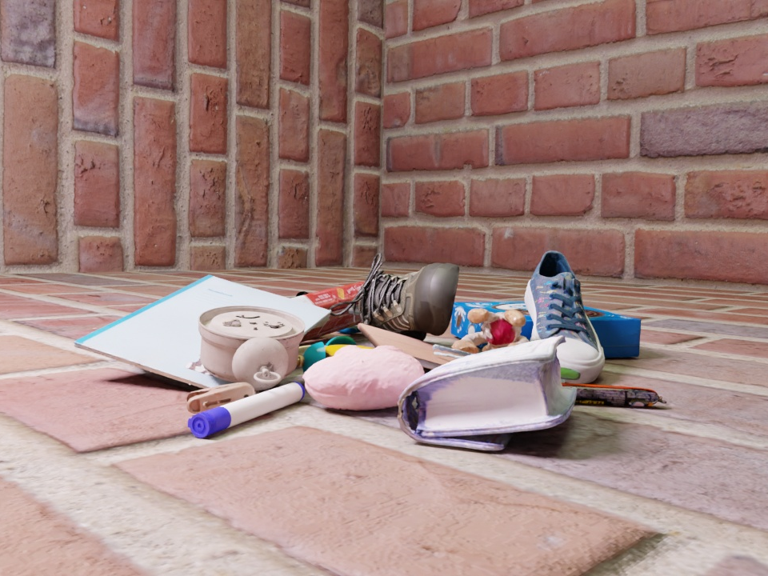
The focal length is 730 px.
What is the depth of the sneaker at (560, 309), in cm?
88.6
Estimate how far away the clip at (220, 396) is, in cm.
63.7
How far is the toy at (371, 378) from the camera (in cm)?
67.8
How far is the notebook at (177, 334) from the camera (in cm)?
83.3
